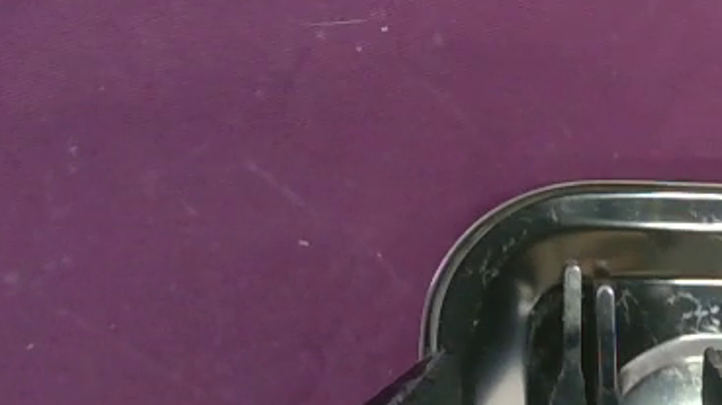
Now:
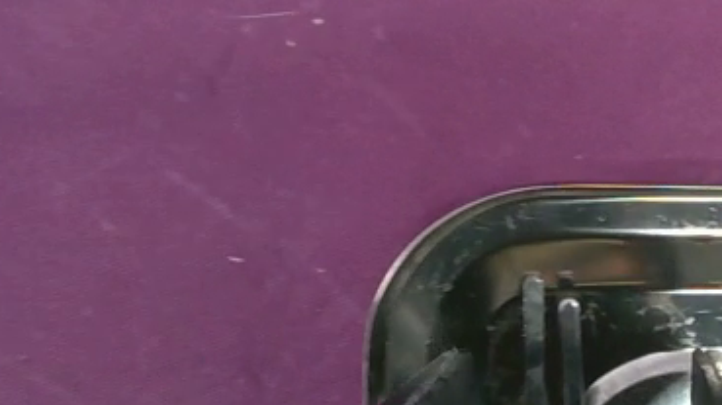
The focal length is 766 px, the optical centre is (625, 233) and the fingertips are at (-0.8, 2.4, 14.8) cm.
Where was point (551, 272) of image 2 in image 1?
[589, 261]
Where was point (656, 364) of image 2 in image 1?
[684, 349]
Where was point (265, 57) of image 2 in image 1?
[336, 61]
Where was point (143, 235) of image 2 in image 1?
[223, 219]
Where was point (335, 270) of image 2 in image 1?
[392, 255]
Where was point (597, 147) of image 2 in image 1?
[633, 147]
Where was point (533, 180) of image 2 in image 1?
[575, 176]
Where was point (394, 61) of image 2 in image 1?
[451, 66]
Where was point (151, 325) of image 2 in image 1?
[227, 301]
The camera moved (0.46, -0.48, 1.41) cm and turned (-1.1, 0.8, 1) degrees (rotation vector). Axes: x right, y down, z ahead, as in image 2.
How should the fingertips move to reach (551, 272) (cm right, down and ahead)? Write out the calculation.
Same point in image 1: (589, 261)
Lens distortion: small
Corrected for the turn = (589, 261) rotated by (1.1, -0.8, -1) degrees = (579, 247)
Shift in x = 579 − 551 = 28 px
Pixels from centre = 579 − 625 = -46 px
Depth = (focal length × move right − pixels from centre × move ahead) / shift = (766 × 0.46 − (-46) × 1.41) / 28 = (352.36 − (-64.86)) / 28 = 417.22 / 28 = 14.9 cm
Right of the camera = (x − centre x) × depth / focal length = (551 − 625) × 14.9 / 766 = -1.4 cm
Down from the camera = (y − centre y) × depth / focal length = (272 − 233) × 14.9 / 766 = 0.8 cm
Offset = (right, down, depth) − fingertips = (-1.4, 0.8, 14.9) − (-0.8, 2.4, 14.8) = (-0.6, -1.6, 0.1) cm
Is that point where the fingertips would close? maybe
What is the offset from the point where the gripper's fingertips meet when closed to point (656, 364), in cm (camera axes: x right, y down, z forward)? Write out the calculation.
Same point in image 1: (684, 349)
Lens distortion: small
Corrected for the turn = (684, 349) rotated by (1.1, -0.8, -1) degrees = (675, 333)
Shift in y = 333 − 364 = -31 px
Pixels from centre = 333 − 233 = 100 px
Depth = (focal length × move down − pixels from centre × move ahead) / shift = (766 × (-0.48) − 100 × 1.41) / (-31) = (-367.68 − 141) / (-31) = -508.68 / (-31) = 16.4 cm
Right of the camera = (x − centre x) × depth / focal length = (656 − 625) × 16.4 / 766 = 0.7 cm
Down from the camera = (y − centre y) × depth / focal length = (364 − 233) × 16.4 / 766 = 2.8 cm
Offset = (right, down, depth) − fingertips = (0.7, 2.8, 16.4) − (-0.8, 2.4, 14.8) = (1.5, 0.4, 1.6) cm
Is that point where the fingertips would close? maybe
